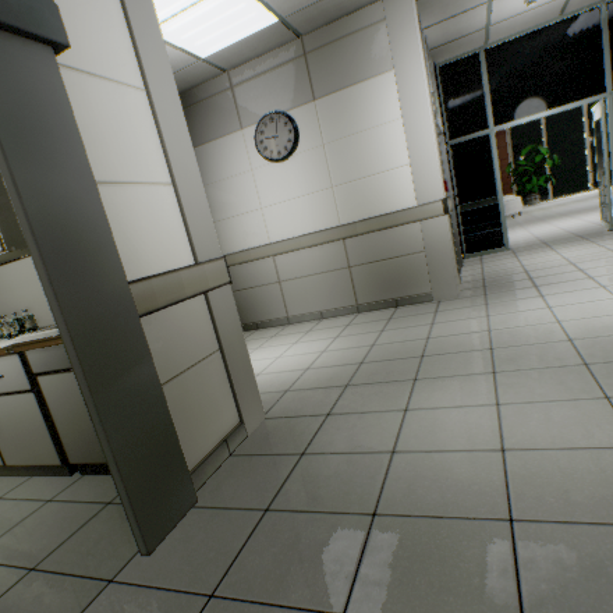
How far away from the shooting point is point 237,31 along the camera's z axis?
482 centimetres

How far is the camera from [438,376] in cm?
313

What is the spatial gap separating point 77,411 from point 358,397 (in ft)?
5.97

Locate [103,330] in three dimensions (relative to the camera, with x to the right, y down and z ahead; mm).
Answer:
(-853, 106, 1806)

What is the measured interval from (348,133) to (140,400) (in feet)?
14.7

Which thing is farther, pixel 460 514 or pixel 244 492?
pixel 244 492

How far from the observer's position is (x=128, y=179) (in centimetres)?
224

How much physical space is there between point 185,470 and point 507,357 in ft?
7.60

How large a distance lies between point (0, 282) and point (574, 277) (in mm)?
5541

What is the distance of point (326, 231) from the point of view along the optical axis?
18.9 ft

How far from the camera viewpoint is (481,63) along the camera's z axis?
25.6 ft

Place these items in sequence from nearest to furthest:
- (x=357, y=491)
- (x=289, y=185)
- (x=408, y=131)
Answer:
(x=357, y=491) < (x=408, y=131) < (x=289, y=185)

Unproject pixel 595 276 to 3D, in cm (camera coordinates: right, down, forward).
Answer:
(299, -28, 494)

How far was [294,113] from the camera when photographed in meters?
5.63

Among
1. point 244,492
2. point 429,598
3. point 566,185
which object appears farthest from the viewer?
point 566,185

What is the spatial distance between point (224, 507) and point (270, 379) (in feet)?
6.23

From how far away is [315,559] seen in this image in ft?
5.24

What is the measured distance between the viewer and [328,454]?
93.0 inches

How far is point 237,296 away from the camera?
6451 millimetres

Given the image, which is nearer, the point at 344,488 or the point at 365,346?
the point at 344,488

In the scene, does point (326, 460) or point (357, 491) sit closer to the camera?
point (357, 491)

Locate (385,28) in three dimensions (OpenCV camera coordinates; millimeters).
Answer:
(814, -2942, 5140)

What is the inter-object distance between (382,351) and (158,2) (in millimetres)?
3523
